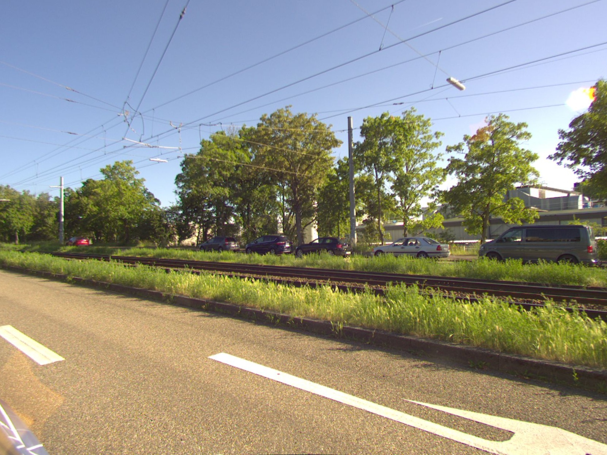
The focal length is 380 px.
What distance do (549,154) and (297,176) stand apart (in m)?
19.7

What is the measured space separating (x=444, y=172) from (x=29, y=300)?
103 feet

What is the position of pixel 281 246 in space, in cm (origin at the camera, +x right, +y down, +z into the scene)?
(-166, 139, 2813)

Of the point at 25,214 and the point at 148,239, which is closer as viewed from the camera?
the point at 148,239

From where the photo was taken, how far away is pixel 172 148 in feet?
63.8

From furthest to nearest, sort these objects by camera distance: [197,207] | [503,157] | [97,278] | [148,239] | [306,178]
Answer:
[148,239] > [197,207] > [306,178] > [503,157] > [97,278]

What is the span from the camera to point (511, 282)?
10.8 m

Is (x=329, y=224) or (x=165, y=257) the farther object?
(x=329, y=224)

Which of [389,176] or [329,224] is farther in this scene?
[329,224]

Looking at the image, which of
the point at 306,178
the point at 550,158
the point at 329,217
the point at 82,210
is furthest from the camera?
the point at 82,210

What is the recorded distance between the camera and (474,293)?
8.63 m

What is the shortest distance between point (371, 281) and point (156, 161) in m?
28.3

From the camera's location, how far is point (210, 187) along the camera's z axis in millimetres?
39047

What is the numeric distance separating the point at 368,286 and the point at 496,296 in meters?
2.87

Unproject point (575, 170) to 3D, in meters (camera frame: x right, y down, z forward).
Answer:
(14.62, -3.00, 20.28)

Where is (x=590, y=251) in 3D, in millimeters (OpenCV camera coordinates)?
(11923, 959, 15700)

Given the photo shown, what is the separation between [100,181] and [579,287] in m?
63.5

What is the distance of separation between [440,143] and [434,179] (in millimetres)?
3829

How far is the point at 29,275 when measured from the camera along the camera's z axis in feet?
49.5

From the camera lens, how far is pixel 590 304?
23.4ft

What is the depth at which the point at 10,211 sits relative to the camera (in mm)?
71218

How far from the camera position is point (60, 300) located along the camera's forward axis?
881 cm

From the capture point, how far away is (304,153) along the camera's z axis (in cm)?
3574
